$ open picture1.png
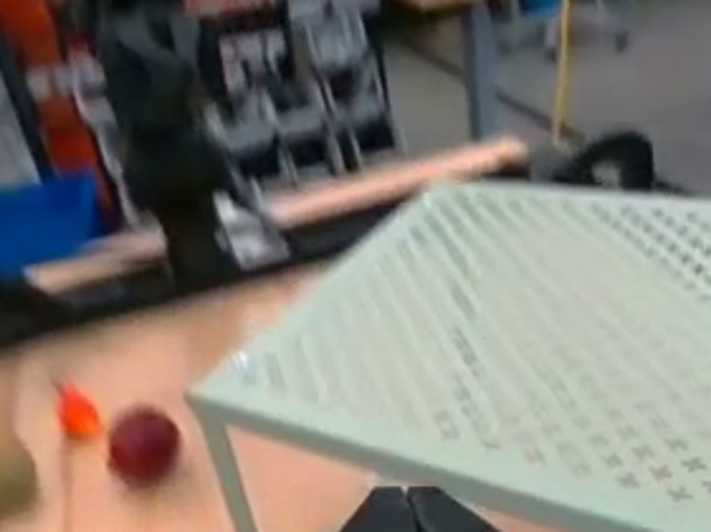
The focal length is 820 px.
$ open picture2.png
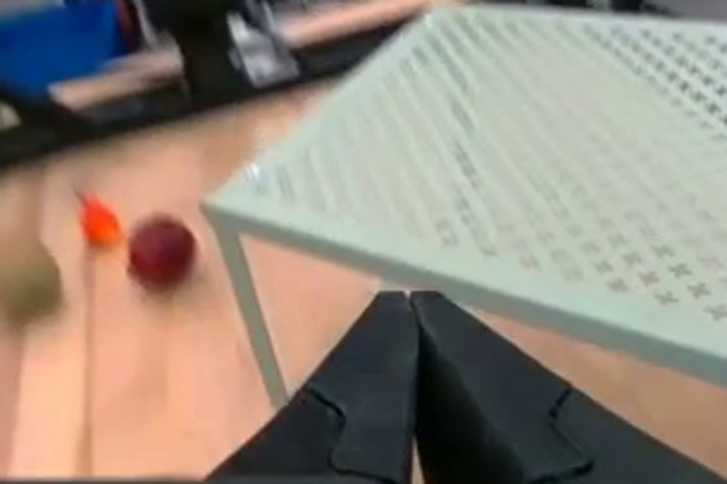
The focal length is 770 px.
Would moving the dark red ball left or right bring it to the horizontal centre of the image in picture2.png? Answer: right
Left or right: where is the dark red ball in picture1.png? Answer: left
